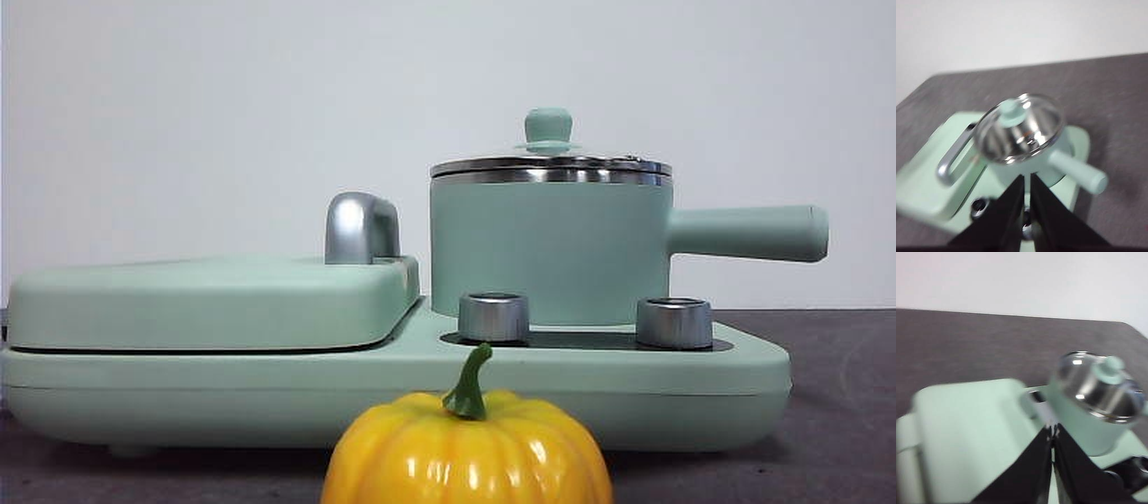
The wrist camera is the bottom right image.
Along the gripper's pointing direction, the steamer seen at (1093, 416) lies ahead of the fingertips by 7.9 in.
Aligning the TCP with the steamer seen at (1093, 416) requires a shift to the right.
